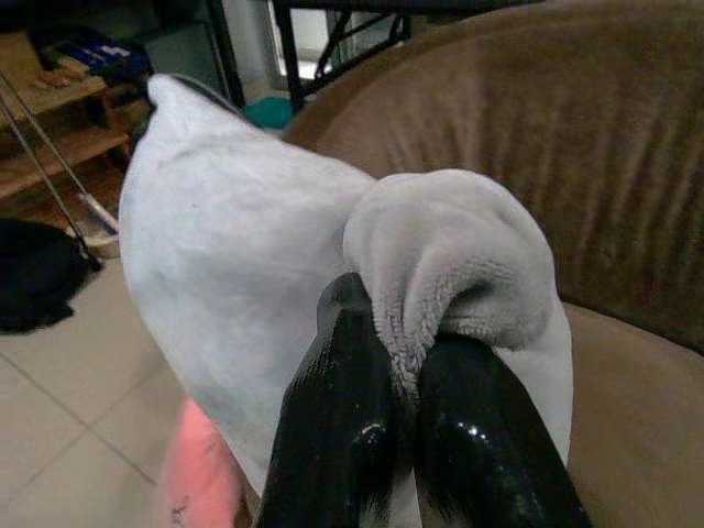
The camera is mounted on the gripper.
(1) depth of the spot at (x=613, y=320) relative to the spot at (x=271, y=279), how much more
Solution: The gap is 498 millimeters.
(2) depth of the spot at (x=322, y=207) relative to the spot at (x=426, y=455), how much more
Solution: The gap is 62 millimeters.
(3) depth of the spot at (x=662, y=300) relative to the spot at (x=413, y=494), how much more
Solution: The gap is 501 millimeters.
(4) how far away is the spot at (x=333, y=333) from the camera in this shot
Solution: 67 millimeters or so.
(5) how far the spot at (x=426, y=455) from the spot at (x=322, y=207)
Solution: It's about 78 millimeters.
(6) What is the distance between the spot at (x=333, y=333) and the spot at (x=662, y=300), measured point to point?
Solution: That's roughly 644 millimeters.
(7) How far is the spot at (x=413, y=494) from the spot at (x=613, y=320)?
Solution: About 660 millimeters, straight-line.
